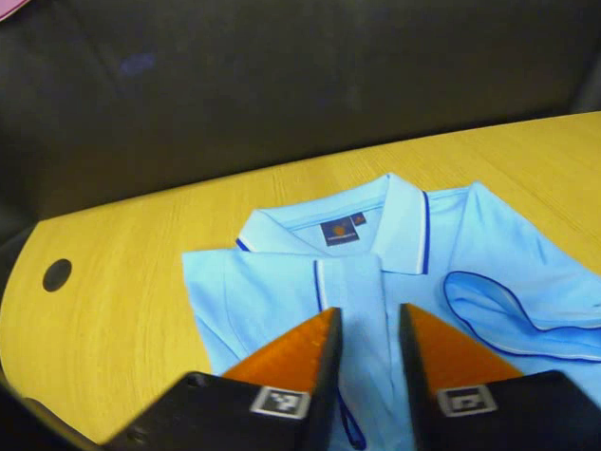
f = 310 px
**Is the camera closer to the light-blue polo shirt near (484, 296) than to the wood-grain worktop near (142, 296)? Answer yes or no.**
yes

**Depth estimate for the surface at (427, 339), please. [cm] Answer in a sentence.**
The surface at (427, 339) lies at roughly 11.0 cm from the camera.

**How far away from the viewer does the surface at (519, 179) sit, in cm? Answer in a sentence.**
The surface at (519, 179) sits 26.0 cm from the camera.

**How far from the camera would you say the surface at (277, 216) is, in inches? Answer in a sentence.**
The camera is separated from the surface at (277, 216) by 11.0 in.

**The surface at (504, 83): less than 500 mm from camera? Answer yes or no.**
yes

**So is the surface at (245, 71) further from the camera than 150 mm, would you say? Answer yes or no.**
yes

